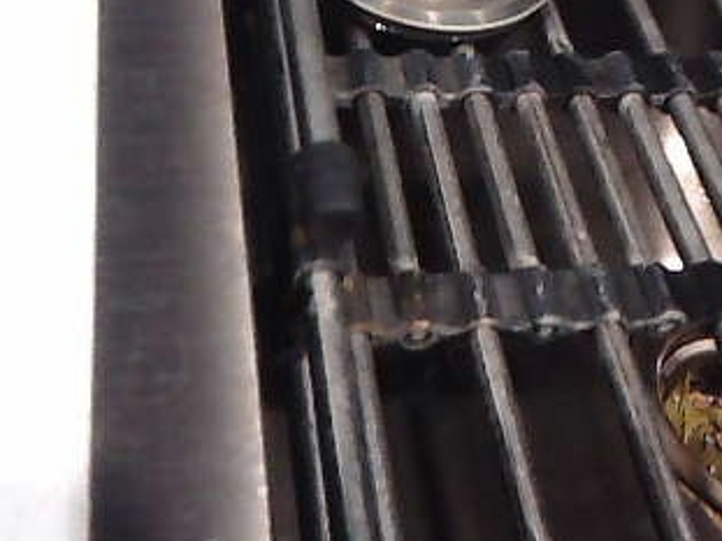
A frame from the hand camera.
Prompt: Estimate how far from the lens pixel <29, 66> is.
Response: 19.2 centimeters

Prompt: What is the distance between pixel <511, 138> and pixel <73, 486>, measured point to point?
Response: 18.6 centimeters

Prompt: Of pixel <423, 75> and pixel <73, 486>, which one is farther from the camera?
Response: Pixel <423, 75>

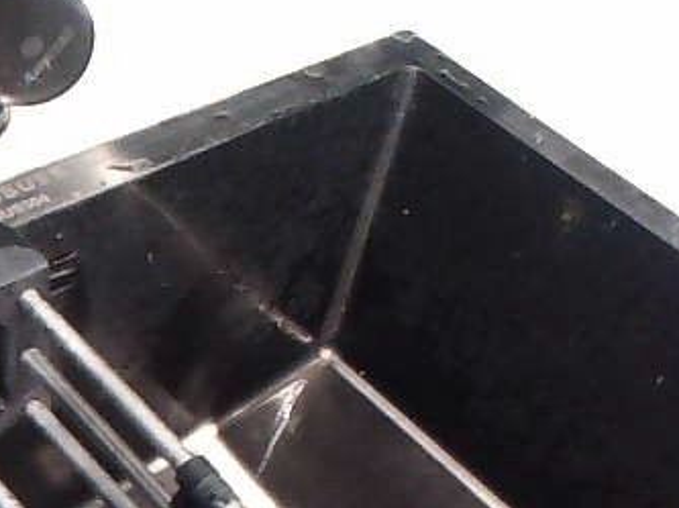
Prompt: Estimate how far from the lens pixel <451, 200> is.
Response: 48.9 centimeters

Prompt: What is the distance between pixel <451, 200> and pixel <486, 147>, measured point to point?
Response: 3.6 centimeters

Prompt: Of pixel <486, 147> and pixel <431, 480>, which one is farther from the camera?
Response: Pixel <431, 480>

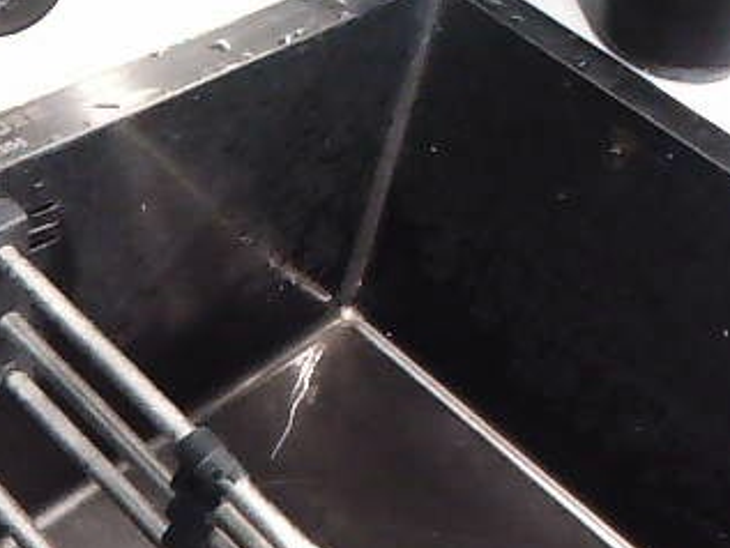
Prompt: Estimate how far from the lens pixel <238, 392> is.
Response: 54.3 centimeters

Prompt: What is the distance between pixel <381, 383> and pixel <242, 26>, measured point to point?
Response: 22.7 centimeters

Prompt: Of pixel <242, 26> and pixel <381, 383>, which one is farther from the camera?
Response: Pixel <381, 383>

